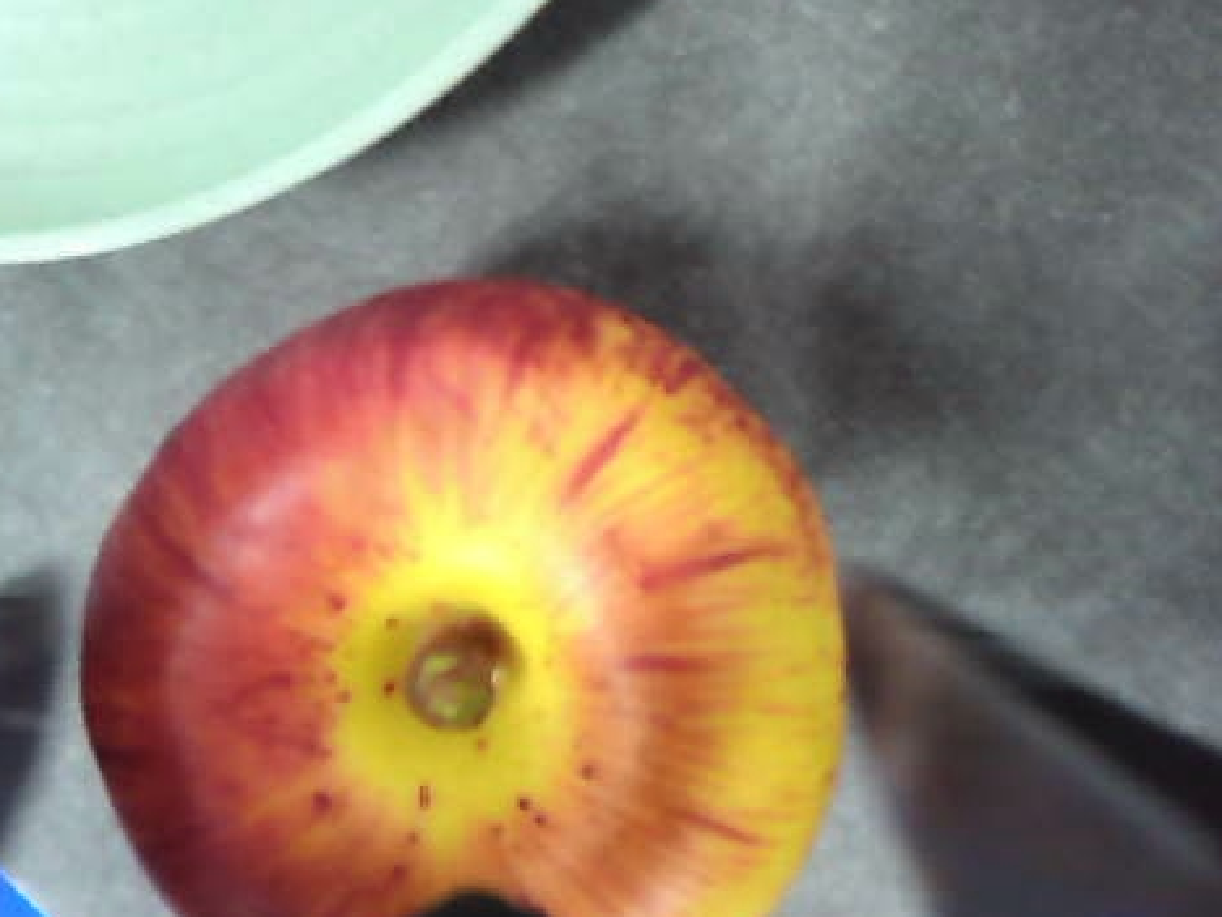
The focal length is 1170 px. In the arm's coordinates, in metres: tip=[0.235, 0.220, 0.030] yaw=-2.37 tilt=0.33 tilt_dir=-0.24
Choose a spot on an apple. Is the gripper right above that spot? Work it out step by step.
Apple: at (463, 602)
Spot straight below the gripper: (455, 591)
Offset right in the image ≈ 0.008 m
Offset up in the image ≈ 0.009 m
Image right, in the arm's axes = (cos(yaw), sin(yaw)) = (cos(-2.37), sin(-2.37)) = (-0.717, -0.697)
Image up, in the arm's axes = (-sin(yaw), cos(yaw)) = (0.697, -0.717)
Move = offset right × image right + offset up × image up = 0.008 × (-0.717, -0.697) + 0.009 × (0.697, -0.717) = (0.001, -0.012) m
Goal = tip + move = (0.235, 0.220) + (0.001, -0.012) = (0.236, 0.208) m
Distance to move = √(0.001² + (-0.012)²) = 0.012 m
Lined up (within 0.02 m)? 0.012 < 0.02, so yes
